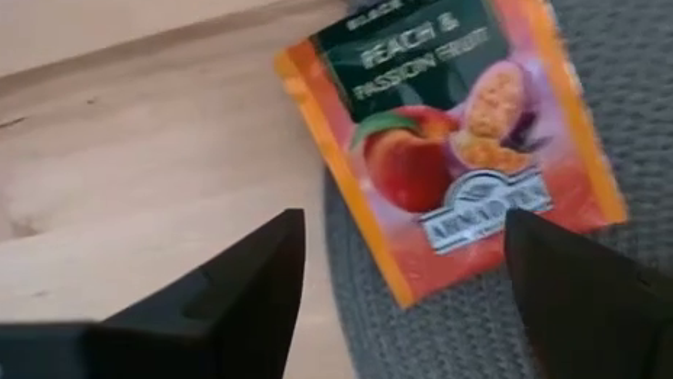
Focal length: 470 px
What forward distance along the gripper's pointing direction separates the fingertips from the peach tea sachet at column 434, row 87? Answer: 17 mm.
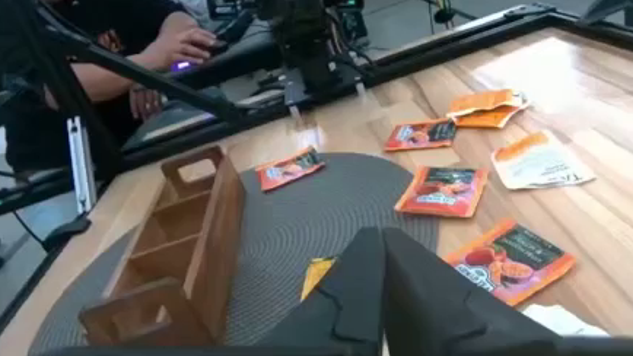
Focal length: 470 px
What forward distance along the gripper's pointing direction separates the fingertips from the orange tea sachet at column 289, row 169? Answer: 417 mm.
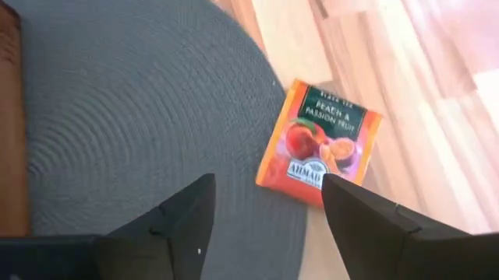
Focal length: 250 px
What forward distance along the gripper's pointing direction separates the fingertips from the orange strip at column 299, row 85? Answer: 79 mm.
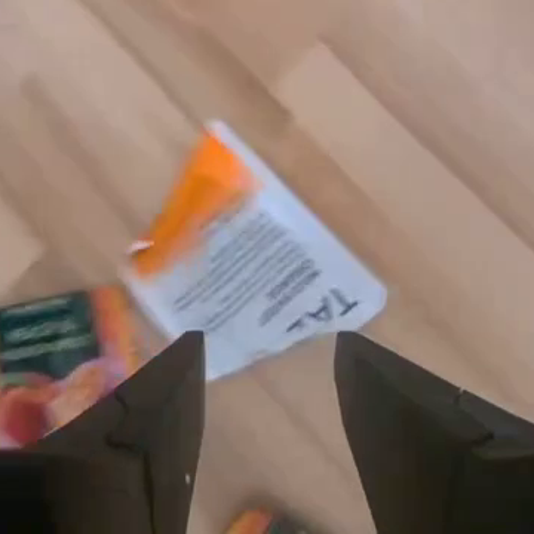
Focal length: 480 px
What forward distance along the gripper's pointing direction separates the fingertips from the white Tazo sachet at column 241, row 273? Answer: 52 mm.
